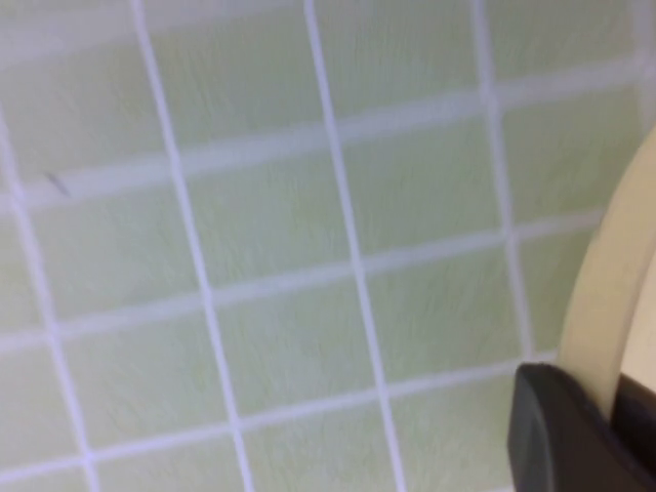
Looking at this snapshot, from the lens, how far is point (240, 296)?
234mm

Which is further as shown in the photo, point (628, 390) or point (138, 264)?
point (138, 264)

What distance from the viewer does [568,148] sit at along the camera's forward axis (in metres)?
0.234

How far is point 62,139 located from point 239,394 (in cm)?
11.5

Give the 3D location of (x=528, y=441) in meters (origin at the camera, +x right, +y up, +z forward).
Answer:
(0.034, -0.032, 0.105)

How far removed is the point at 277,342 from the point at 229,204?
0.056m

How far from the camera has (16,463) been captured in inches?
9.23

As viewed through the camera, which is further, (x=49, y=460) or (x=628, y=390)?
(x=49, y=460)

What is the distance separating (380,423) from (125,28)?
0.573 ft

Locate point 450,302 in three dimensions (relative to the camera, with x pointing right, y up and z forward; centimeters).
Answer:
(4.8, -1.9, 23.7)

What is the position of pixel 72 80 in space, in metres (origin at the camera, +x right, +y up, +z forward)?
(-0.092, 0.063, 0.227)

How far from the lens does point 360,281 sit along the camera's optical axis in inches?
9.26

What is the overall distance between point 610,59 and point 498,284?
9.3 centimetres

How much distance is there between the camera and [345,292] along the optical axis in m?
0.235

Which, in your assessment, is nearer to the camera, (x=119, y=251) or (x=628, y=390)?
(x=628, y=390)

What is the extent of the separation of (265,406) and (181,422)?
0.106 feet

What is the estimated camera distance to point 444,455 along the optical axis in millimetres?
238

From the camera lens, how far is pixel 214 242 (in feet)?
0.764

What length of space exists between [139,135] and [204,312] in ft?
0.229

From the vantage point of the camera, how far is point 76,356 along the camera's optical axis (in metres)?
0.234

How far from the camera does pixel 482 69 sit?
231mm
